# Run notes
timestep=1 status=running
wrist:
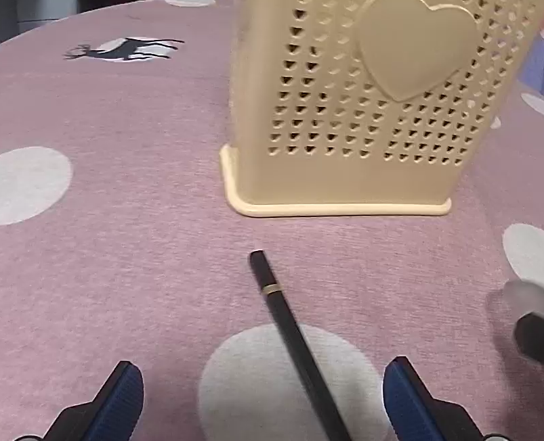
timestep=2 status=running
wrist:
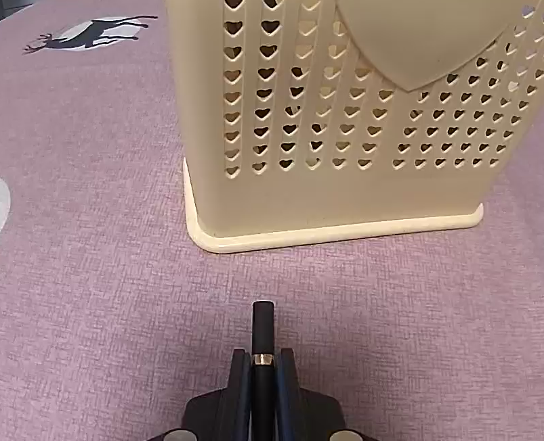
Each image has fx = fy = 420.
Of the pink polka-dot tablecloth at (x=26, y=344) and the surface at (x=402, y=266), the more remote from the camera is the surface at (x=402, y=266).
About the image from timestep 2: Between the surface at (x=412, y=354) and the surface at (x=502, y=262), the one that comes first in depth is the surface at (x=412, y=354).
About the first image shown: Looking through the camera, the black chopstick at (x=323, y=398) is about 13.6 centimeters away.
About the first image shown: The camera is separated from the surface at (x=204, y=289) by 17.0 centimeters.
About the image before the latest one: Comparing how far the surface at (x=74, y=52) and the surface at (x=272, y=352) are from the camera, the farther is the surface at (x=74, y=52).
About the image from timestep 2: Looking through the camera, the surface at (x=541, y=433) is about 11.1 centimeters away.
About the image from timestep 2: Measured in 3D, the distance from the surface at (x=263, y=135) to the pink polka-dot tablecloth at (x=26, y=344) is 10.9 centimeters.
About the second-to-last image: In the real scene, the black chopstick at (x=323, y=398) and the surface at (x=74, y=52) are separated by 36.6 centimeters, point to point.
